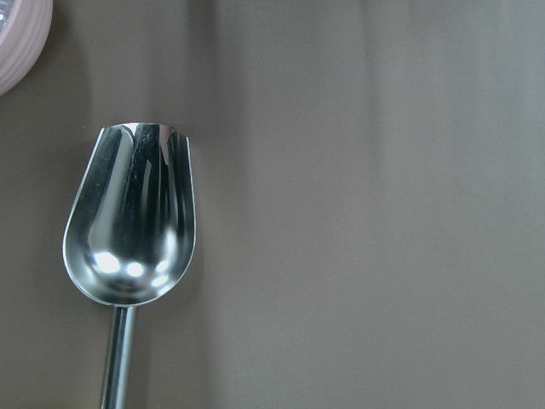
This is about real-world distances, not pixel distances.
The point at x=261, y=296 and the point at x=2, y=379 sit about 23.0 cm from each other.
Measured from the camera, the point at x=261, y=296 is 33.7 cm away.
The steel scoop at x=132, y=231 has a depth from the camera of 29.8 cm.
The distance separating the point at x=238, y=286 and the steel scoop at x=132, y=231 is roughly 9.9 cm.
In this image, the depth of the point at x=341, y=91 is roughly 33.8 cm.
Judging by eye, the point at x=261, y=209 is 33.7 cm from the camera.
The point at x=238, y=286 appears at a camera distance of 33.6 cm.
